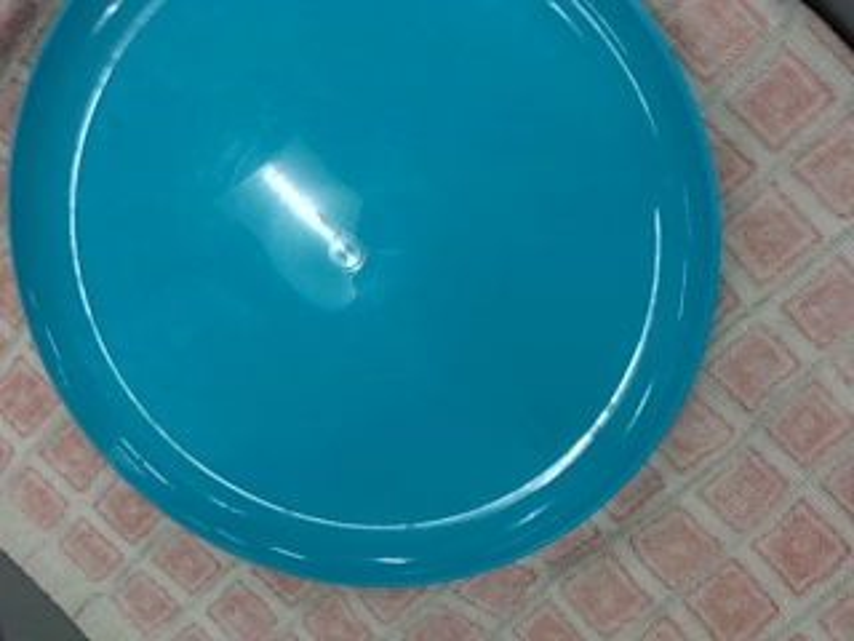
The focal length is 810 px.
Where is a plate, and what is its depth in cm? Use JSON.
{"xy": [366, 265], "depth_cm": 20.4}
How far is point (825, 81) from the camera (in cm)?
17.7
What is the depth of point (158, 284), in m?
0.216
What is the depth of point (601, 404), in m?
0.199
